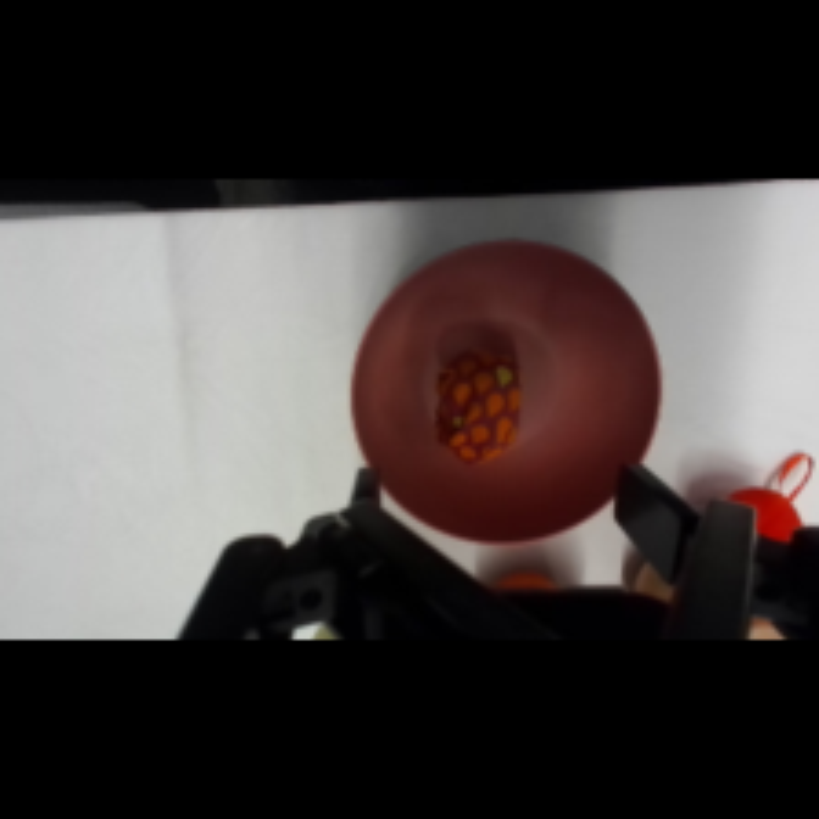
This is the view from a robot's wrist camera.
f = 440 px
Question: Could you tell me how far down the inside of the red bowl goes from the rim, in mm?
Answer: Roughly 57 millimetres.

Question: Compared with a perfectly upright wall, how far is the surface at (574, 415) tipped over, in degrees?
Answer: Roughly 52 degrees.

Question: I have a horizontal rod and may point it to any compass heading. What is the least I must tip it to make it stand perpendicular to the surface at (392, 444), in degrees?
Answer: Roughly 27 degrees.

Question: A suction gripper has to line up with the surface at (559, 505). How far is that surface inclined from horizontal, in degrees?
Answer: Roughly 69 degrees.

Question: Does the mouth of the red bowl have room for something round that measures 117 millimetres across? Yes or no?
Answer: Yes.

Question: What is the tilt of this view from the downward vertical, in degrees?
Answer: Roughly 10 degrees.

